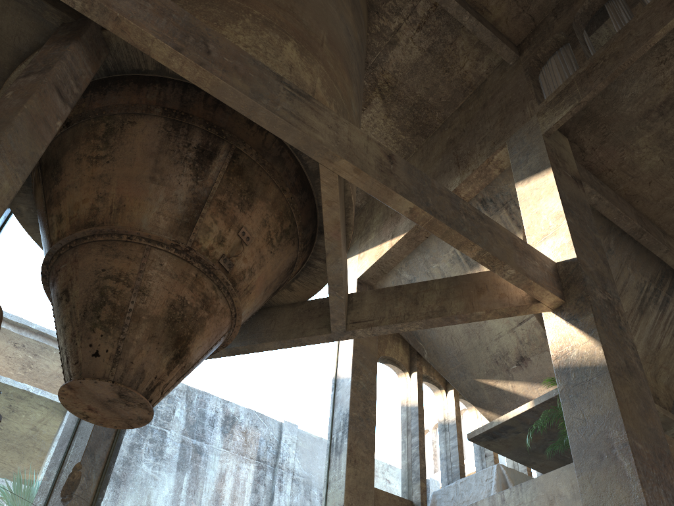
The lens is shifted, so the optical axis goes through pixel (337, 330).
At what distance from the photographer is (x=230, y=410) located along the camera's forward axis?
5156 cm

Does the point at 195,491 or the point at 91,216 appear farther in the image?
the point at 195,491

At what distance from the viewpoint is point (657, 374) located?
443 inches

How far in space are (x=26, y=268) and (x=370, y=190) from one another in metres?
18.0

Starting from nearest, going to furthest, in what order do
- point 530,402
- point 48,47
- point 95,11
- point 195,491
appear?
point 95,11, point 48,47, point 530,402, point 195,491

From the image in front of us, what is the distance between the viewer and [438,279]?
24.3 ft

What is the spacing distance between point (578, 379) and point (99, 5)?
18.2 ft

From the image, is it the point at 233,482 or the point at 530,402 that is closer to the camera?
the point at 530,402

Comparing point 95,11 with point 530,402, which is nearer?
point 95,11

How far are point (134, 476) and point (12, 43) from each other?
143 feet

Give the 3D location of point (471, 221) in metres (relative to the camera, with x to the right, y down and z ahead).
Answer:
(1.46, -1.19, 6.28)

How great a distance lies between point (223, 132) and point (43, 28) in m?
1.86

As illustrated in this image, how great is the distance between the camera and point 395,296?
746 centimetres

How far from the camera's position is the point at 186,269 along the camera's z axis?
17.4ft

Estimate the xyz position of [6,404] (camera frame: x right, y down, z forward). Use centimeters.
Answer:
(-2239, 494, 3923)

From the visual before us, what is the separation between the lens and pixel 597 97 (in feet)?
28.0

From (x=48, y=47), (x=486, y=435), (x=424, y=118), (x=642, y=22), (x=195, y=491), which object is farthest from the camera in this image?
(x=195, y=491)

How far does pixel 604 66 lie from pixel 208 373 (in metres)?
21.0

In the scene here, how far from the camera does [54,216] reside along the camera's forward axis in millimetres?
5531

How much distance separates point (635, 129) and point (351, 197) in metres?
5.27

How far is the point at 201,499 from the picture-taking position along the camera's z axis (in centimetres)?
4780

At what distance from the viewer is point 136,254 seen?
16.9 ft

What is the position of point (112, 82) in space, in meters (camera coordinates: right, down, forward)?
(-2.16, -2.39, 5.56)
